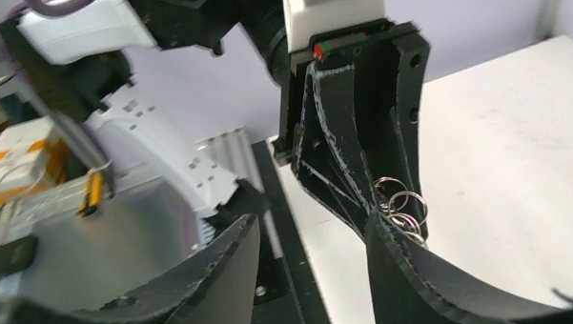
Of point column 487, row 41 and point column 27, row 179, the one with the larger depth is point column 27, row 179.
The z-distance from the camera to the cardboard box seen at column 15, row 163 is 124.1 cm.
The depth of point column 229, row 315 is 9.7 cm.
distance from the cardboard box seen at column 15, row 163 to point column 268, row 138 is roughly 83.9 cm
